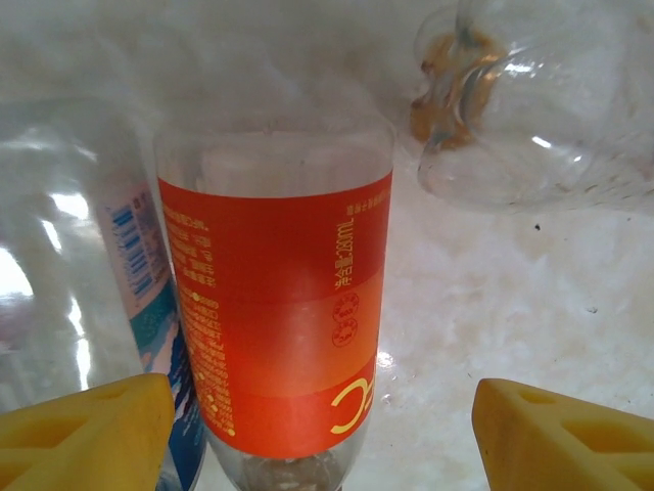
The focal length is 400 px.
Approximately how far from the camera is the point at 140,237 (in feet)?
0.326

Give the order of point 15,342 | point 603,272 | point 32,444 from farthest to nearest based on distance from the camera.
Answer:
point 603,272 → point 15,342 → point 32,444

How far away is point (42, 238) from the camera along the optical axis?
13.1 cm

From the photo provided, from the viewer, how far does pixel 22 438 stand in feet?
0.222

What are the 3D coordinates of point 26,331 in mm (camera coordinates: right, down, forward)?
(-105, 30, 142)

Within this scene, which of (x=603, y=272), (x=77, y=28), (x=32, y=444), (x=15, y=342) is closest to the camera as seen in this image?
(x=32, y=444)

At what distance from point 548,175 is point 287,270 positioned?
4.94 inches

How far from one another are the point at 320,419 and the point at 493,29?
13.4 cm

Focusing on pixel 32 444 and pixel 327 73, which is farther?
pixel 327 73

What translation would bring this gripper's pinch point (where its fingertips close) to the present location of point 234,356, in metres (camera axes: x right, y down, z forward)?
(-0.021, -0.008, 0.003)

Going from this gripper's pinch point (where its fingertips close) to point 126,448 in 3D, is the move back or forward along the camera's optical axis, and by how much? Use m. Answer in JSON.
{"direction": "back", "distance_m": 0.020}

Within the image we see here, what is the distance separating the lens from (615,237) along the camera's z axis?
0.578ft

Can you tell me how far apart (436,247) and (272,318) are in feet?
0.304

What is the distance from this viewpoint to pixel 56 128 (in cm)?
12.0

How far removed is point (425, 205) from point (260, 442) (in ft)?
0.327

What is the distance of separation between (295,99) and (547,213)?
0.112 m

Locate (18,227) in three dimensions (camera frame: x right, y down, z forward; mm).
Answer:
(-97, -7, 128)

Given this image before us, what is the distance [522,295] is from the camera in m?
0.179

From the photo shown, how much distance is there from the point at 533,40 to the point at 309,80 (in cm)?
8.0

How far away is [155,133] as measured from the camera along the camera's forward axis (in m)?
0.126

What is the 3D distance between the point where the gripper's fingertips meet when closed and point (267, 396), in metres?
0.016

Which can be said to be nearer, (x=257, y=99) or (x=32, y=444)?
(x=32, y=444)

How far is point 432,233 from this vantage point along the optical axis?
0.158m

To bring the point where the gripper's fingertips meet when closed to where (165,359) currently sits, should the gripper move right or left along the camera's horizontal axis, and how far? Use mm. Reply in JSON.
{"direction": "left", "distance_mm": 43}

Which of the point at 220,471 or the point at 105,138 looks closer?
the point at 105,138

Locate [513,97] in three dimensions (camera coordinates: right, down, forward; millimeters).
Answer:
(69, -54, 143)

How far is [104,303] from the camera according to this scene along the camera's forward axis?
14.4 centimetres
